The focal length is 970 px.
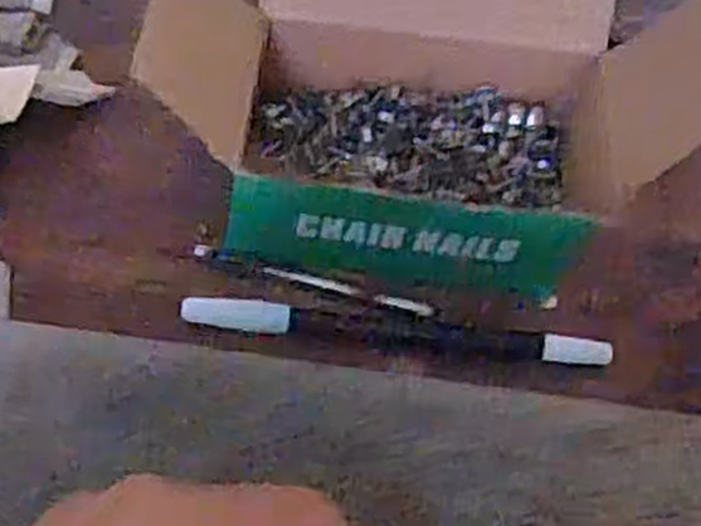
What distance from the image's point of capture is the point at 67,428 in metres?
0.293

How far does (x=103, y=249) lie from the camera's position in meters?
0.345

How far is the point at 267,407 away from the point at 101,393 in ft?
0.177

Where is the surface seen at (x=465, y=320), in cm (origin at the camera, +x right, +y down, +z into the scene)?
(3.9, 2.1, 34.7)

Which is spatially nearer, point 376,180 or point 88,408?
point 88,408

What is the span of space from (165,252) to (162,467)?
0.089 meters

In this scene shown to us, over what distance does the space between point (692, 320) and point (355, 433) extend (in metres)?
0.130

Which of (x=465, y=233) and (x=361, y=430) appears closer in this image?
(x=361, y=430)

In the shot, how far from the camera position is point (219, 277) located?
0.346 meters

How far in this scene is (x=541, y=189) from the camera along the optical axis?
0.373 metres

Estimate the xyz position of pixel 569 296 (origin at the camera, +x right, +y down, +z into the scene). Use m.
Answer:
(0.075, 0.013, 0.355)

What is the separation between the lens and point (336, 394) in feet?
1.047

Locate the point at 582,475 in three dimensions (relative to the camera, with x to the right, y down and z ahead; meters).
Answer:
(0.073, 0.068, 0.315)

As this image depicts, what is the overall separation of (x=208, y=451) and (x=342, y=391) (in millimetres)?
52

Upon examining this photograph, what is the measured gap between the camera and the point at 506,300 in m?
0.348

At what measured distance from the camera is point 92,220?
349 mm

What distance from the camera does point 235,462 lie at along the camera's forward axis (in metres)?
0.292

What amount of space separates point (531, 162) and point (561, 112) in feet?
0.081

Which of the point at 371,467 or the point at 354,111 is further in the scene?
the point at 354,111

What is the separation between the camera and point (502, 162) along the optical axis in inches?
14.42

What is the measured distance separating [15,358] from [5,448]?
0.107 ft
